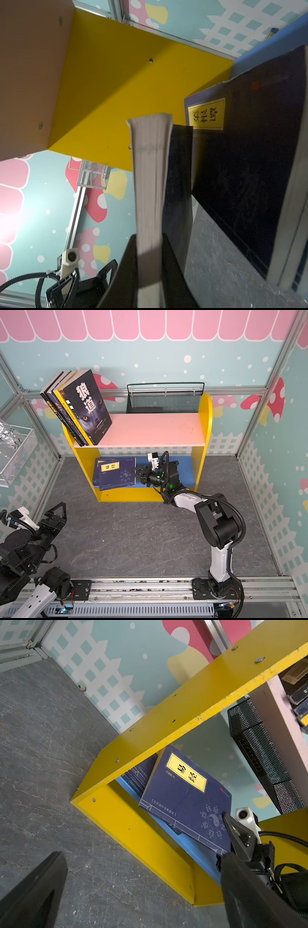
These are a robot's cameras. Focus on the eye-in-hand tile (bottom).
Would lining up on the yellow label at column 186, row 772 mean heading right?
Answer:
yes
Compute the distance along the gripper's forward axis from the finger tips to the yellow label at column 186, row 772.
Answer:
Around 0.250 metres to go.
